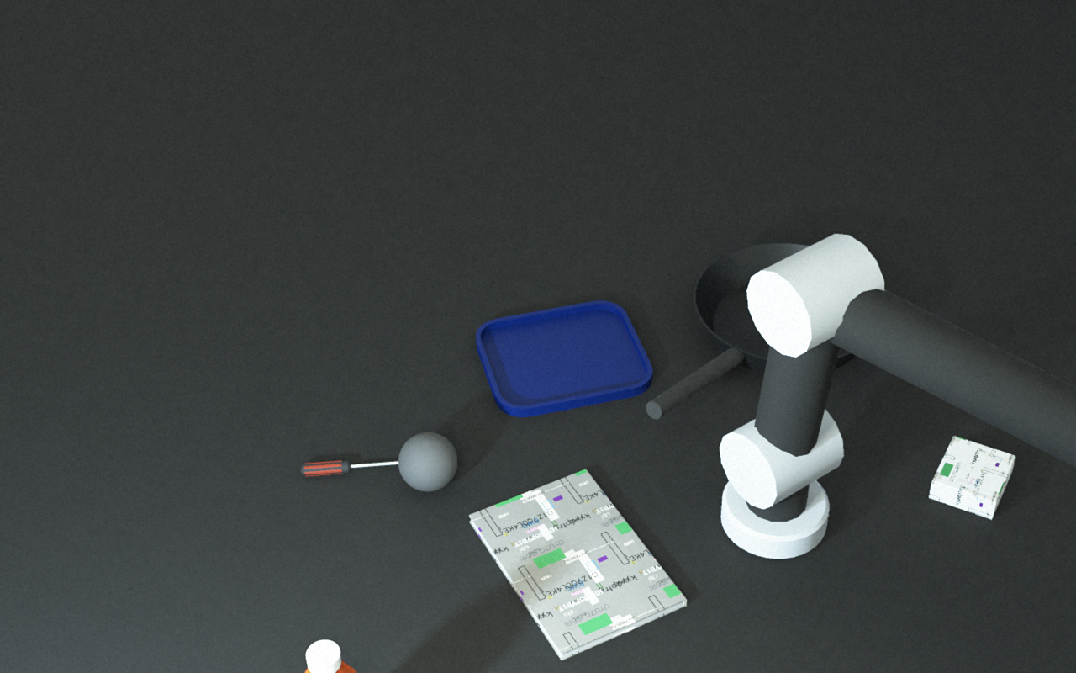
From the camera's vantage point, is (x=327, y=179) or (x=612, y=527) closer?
(x=612, y=527)

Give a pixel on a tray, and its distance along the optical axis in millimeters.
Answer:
[562,358], 1888 millimeters

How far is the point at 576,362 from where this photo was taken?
188.3 cm

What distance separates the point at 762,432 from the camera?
1.56 metres

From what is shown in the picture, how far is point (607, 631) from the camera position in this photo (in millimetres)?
1553

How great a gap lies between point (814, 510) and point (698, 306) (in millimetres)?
359

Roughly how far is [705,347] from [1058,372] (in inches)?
16.88

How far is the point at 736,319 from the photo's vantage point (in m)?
1.94

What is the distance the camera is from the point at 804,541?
63.87 inches

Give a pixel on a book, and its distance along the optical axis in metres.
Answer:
(576, 564), 1.623 metres

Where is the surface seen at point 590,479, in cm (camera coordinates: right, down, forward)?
(5.9, 16.1, 171.8)

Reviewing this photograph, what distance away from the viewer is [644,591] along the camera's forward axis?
159.2cm

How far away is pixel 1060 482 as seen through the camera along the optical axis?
1714mm

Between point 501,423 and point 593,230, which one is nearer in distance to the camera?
point 501,423

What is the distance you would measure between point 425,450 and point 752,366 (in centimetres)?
43.2

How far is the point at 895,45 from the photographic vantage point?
2458 millimetres

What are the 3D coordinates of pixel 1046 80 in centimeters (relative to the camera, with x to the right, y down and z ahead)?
(79.3, -39.9, 236.8)

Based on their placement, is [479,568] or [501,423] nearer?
[479,568]

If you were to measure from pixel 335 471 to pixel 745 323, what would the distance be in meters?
0.56
